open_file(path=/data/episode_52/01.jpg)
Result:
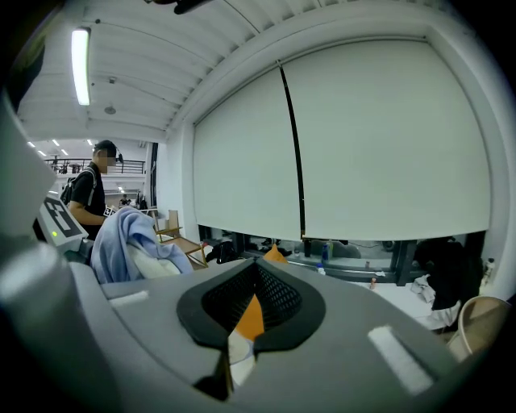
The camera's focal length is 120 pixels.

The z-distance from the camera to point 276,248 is 66.8 cm.
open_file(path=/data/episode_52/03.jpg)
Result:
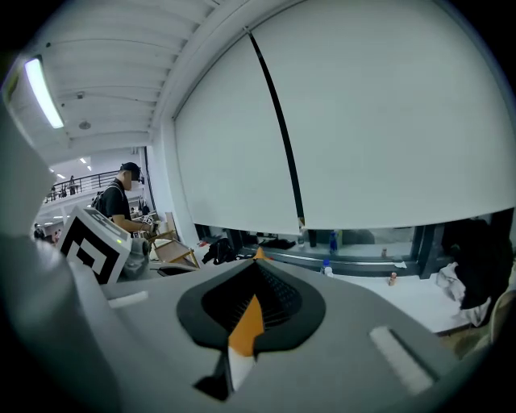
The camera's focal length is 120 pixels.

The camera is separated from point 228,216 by 119.2 cm.
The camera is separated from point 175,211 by 174.3 cm.
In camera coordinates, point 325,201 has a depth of 62.7 cm.
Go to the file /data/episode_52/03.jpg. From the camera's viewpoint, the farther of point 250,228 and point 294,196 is point 250,228.
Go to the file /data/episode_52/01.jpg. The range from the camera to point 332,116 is 72.7 cm.
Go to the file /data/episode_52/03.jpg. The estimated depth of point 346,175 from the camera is 53.1 cm.
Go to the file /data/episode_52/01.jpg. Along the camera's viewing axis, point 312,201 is 88.8 cm out.
